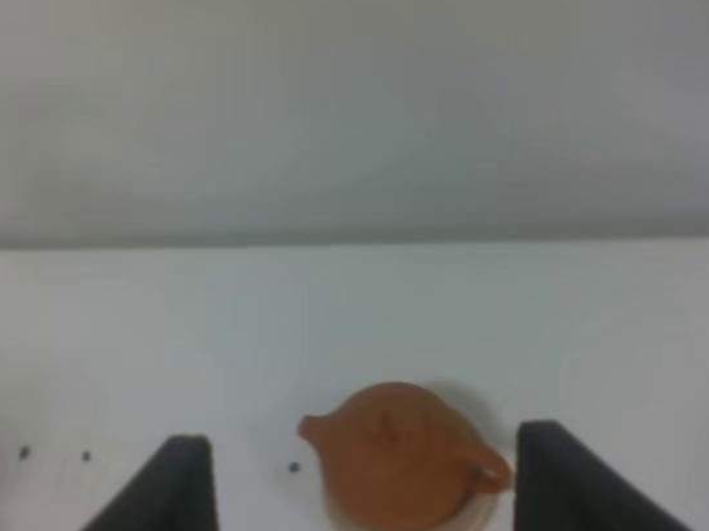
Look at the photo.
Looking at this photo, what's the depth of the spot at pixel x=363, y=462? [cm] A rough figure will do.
44 centimetres
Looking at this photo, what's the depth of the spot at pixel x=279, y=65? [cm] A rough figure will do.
55 centimetres
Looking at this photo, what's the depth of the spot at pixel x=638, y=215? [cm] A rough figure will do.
61 centimetres
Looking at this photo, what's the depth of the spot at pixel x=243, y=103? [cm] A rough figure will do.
59 centimetres
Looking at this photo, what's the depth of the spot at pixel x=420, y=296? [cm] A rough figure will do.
59 centimetres
